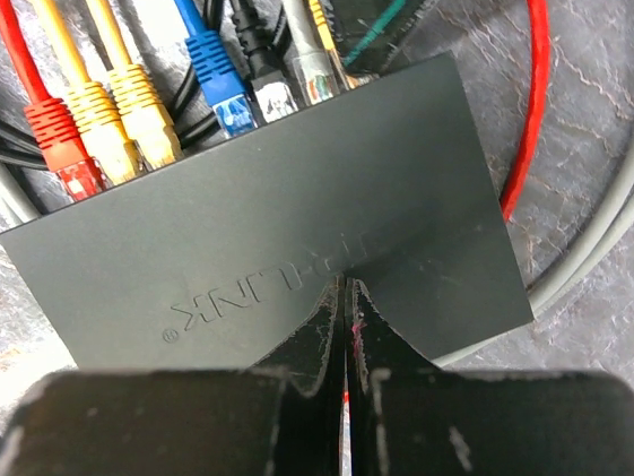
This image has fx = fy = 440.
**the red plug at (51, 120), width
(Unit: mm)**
13 millimeters or so.

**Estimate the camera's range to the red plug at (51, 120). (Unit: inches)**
Close to 5.6 inches.

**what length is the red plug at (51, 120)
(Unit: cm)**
Estimated 3.2 centimeters.

